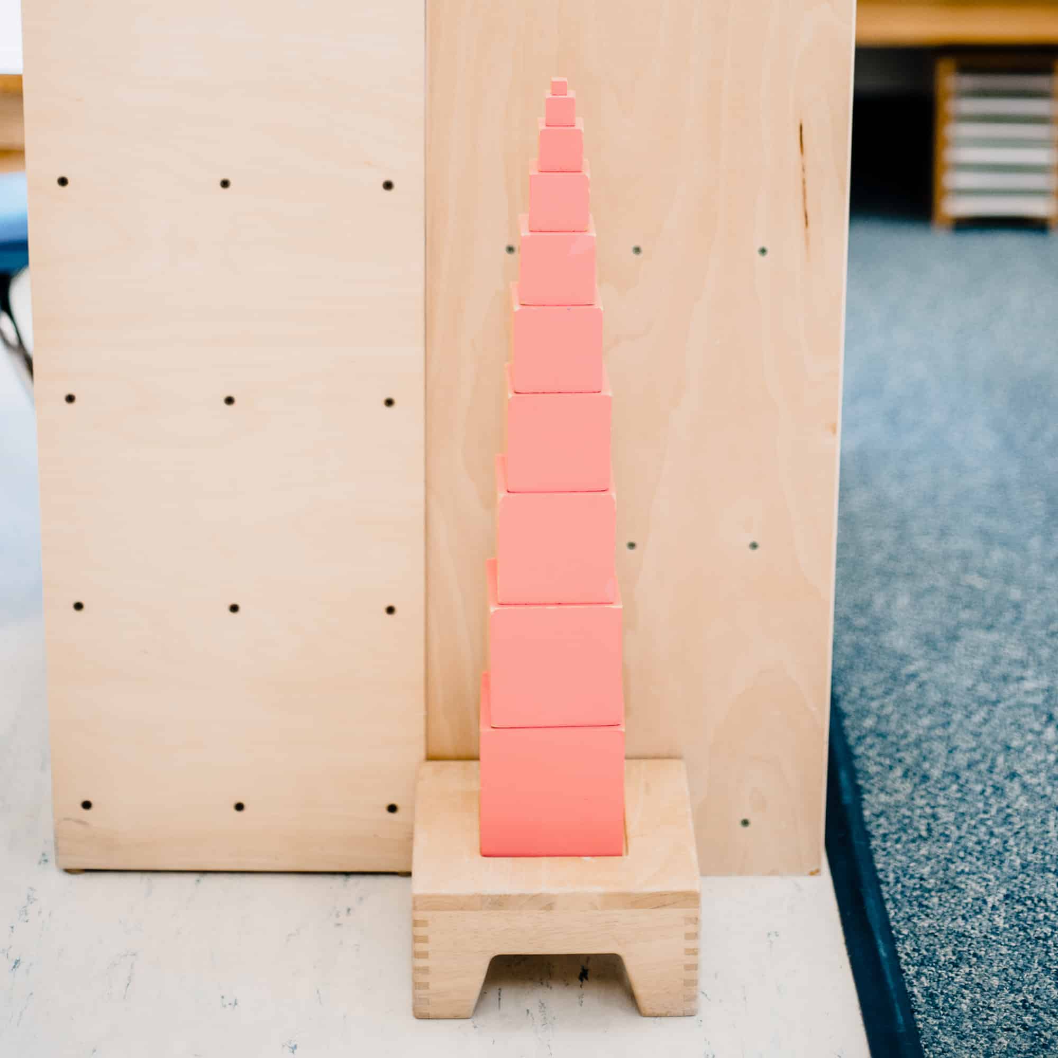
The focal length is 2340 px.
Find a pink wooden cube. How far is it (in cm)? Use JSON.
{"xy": [551, 789], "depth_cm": 165.9}
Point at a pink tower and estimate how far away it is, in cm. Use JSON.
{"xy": [554, 543], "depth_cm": 160.9}
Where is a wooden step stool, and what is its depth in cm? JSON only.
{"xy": [553, 894], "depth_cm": 162.3}
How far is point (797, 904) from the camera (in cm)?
178.3
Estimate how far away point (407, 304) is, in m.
1.705
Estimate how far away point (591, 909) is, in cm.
162.8
